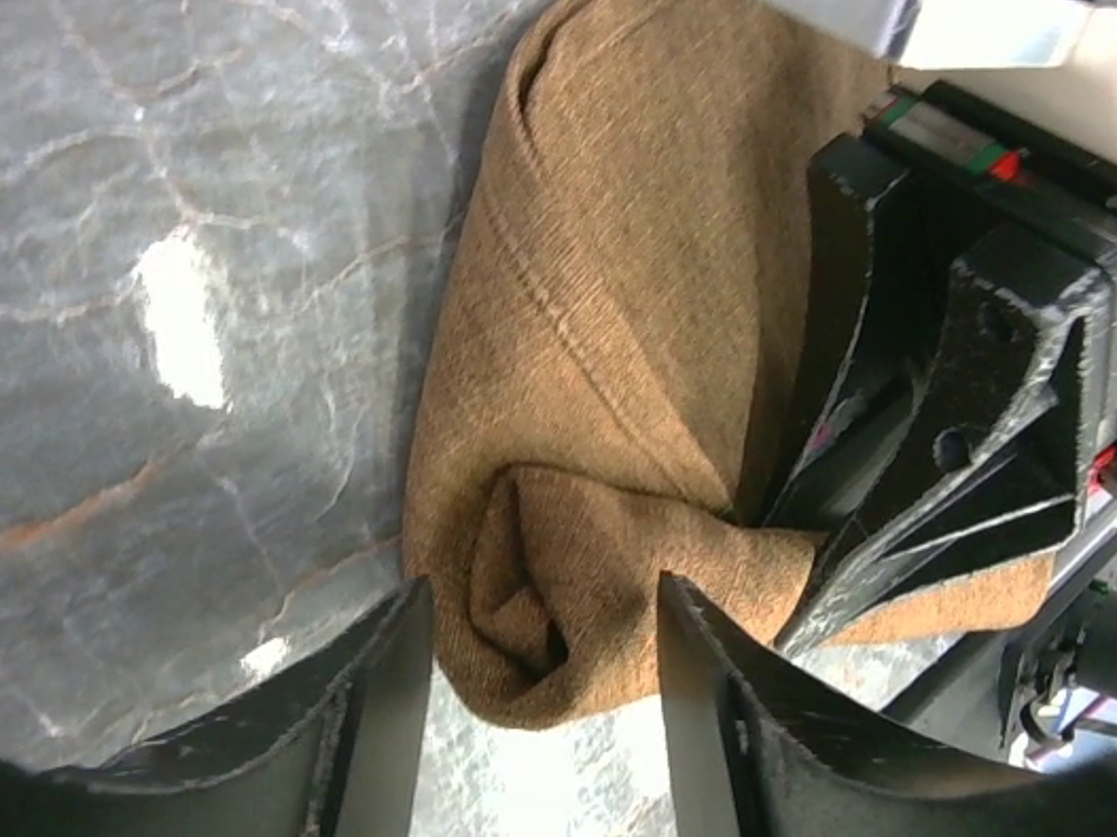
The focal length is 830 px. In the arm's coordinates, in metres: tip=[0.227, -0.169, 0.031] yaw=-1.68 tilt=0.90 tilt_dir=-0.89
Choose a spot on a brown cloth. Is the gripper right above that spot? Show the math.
Brown cloth: pixel (617, 348)
Where the gripper would land: (481, 570)
Gap right in the picture ≈ 0.028 m
Gap up in the picture ≈ 0.041 m
Picture right, in the arm's axes = (cos(yaw), sin(yaw)) = (cos(-1.68), sin(-1.68)) = (-0.109, -0.994)
Picture up, in the arm's axes = (-sin(yaw), cos(yaw)) = (0.994, -0.109)
Move = gap right × picture right + gap up × picture up = 0.028 × (-0.109, -0.994) + 0.041 × (0.994, -0.109) = (0.038, -0.032) m
Target = tip + move = (0.227, -0.169) + (0.038, -0.032) = (0.265, -0.201) m
Distance to move = √(0.038² + (-0.032)²) = 0.050 m
Lined up (within 0.02 m)? 0.050 ≥ 0.02, so no
